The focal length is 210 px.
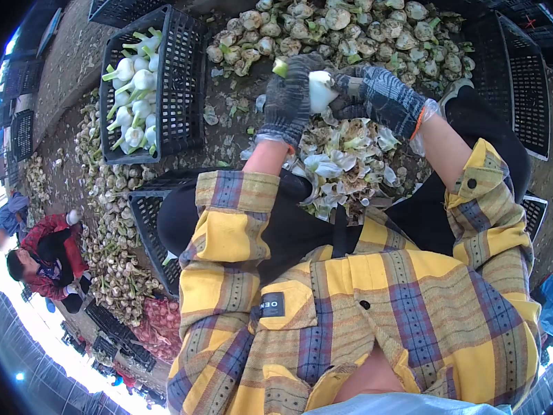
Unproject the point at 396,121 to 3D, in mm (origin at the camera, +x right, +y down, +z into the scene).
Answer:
(139, -102, 204)

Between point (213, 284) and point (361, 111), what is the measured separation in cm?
29.7

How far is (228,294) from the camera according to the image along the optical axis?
0.719 ft

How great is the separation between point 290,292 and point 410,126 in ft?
0.770

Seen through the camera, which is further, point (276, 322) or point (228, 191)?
point (228, 191)

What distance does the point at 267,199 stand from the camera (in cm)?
27.0

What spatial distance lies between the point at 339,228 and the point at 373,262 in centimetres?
13.2

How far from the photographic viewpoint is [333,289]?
223 millimetres

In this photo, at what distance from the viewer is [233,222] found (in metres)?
0.245

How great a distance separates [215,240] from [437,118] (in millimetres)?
294

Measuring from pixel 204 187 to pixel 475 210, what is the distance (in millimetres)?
356

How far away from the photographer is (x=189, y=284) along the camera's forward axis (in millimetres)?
232

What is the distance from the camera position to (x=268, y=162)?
0.858 feet

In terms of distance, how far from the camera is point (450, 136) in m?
0.170

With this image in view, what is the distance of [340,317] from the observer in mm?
194

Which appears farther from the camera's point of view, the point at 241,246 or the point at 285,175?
the point at 285,175

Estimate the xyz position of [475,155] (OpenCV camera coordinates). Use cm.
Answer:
(22.9, -6.0, 15.9)

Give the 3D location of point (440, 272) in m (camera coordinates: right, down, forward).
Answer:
(0.189, 0.077, 0.184)

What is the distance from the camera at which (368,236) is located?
32.7 cm

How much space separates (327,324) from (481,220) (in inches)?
9.03

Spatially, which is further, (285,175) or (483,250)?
(285,175)
